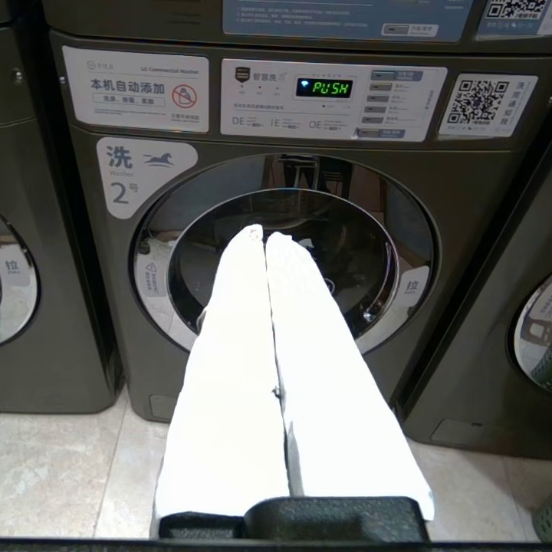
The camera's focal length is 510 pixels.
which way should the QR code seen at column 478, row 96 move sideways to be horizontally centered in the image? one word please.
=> left
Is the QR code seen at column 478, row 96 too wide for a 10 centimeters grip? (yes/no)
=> no
